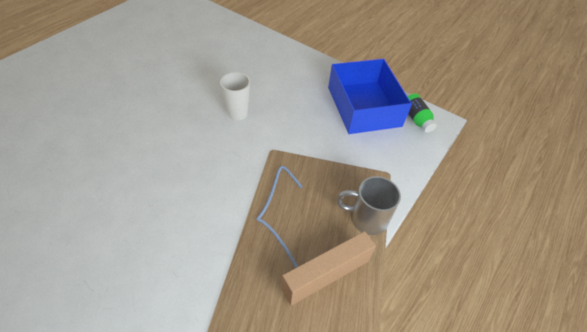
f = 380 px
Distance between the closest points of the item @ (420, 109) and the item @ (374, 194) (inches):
9.7 inches
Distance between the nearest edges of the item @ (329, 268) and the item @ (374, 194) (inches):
1.3 inches
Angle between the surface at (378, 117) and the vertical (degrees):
0 degrees
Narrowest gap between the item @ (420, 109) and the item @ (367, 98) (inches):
0.7 inches
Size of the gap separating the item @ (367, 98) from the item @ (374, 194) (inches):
7.7 inches
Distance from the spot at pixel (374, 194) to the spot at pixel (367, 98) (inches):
13.1 inches
